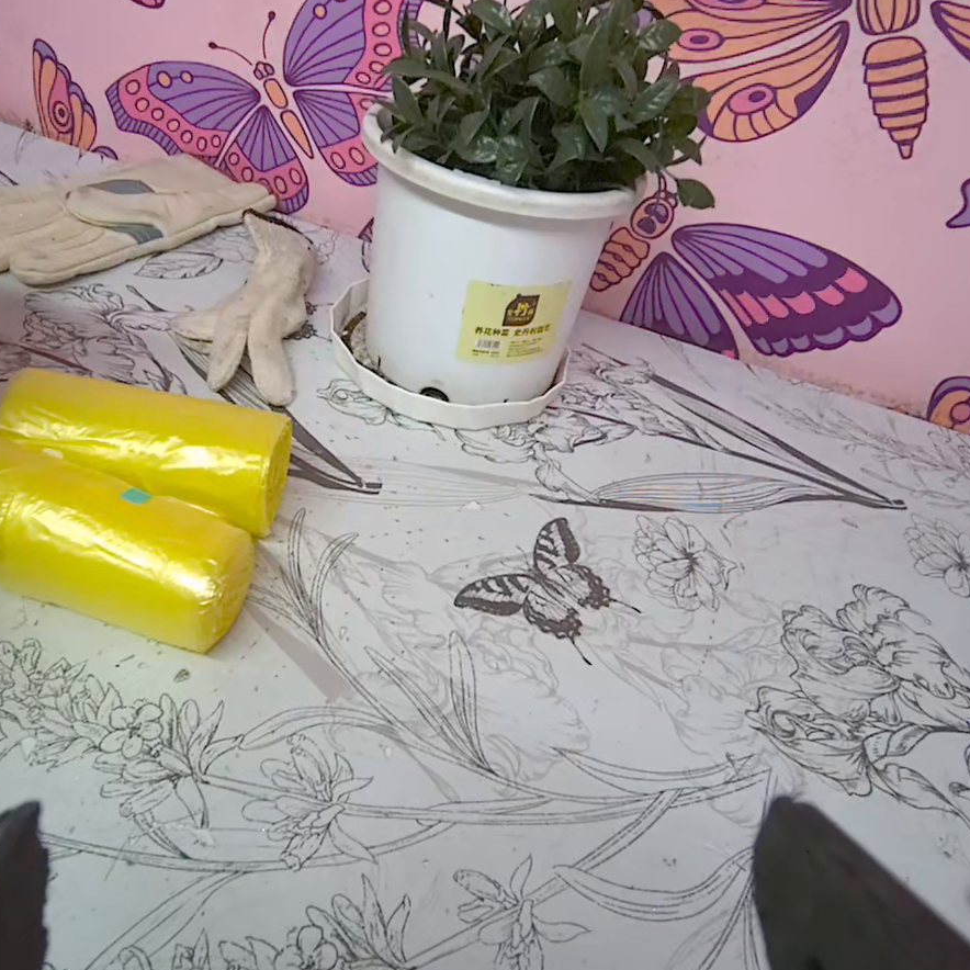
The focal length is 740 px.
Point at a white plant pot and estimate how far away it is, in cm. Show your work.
Pixel: (484, 252)
Opposite edges: (434, 396), (494, 182)
Span in the image = √((494 - 434)² + (396 - 182)²) = 222 px
Real span ≈ 13.1 cm
Depth = focal length × real span / span in the image = 740 × 13.1 / 222 = 43.7 cm
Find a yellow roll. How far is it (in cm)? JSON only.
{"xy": [31, 521], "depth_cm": 29.3}
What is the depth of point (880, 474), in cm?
49.3
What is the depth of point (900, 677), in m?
0.36
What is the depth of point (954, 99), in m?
0.49
